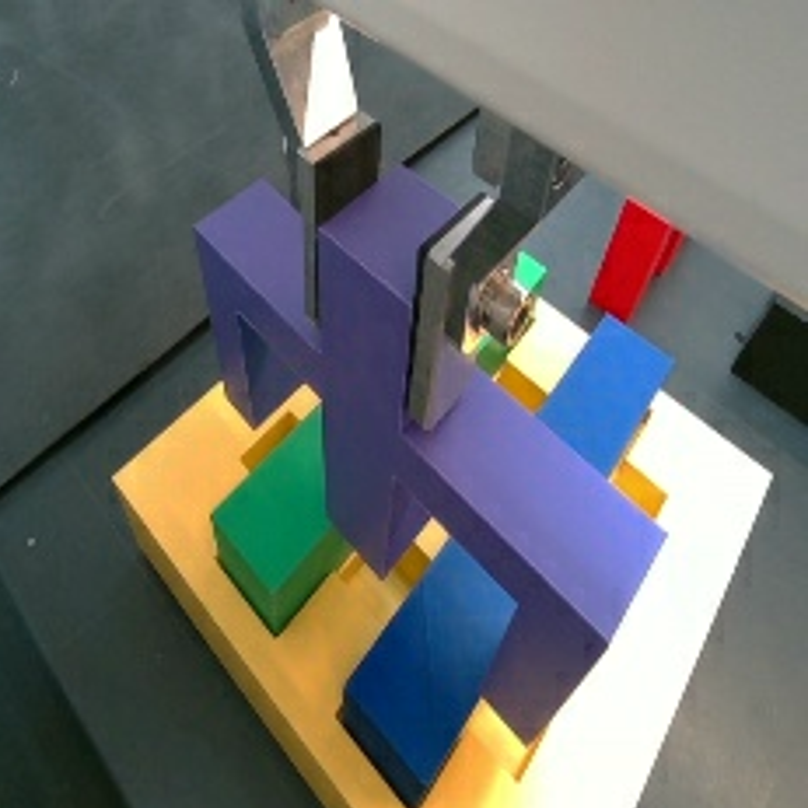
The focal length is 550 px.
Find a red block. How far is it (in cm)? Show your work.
Location: (645, 243)
Endpoints: (605, 249), (658, 276)
Span in pixels = sqrt((658 - 605)^2 + (276 - 249)^2) = 59 px
Real span ≈ 3.8 cm
Depth = focal length * real span / span in pixels = 550 * 3.8 / 59 = 35.4 cm
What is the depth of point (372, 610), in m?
0.254
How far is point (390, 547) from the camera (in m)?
0.187
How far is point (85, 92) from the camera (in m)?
0.320
